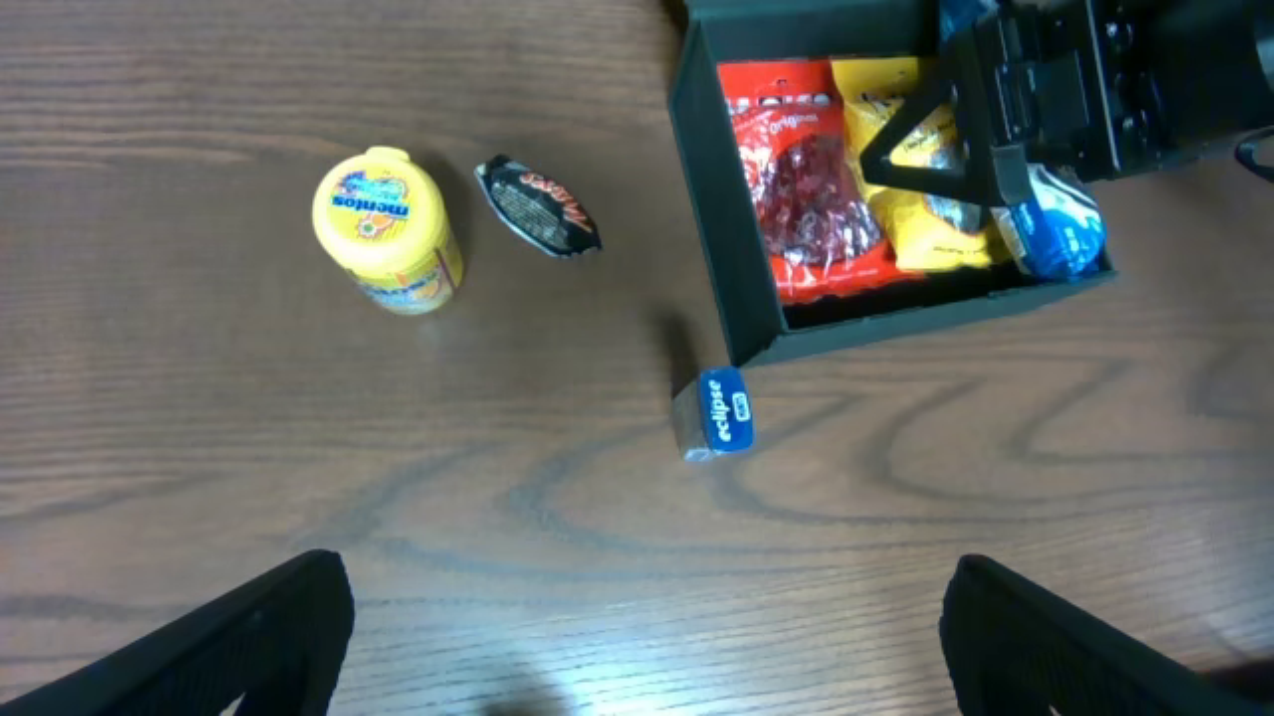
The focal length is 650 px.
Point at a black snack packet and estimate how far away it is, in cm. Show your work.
Pixel: (538, 207)
Edge pixels: (483, 165), (588, 249)
Apparent span = sqrt((588 - 483)**2 + (249 - 165)**2) = 134 px
Physical span ~ 7.7 cm
Depth = focal length * physical span / apparent span = 650 * 7.7 / 134 = 37.4 cm
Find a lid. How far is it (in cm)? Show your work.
Pixel: (379, 197)
Edge pixels: (320, 241), (434, 184)
Apparent span = sqrt((434 - 320)**2 + (241 - 184)**2) = 127 px
Physical span ~ 5.5 cm
Depth = focal length * physical span / apparent span = 650 * 5.5 / 127 = 28.1 cm
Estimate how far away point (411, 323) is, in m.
0.365
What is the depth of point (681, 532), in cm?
36.1
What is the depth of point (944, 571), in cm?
37.6
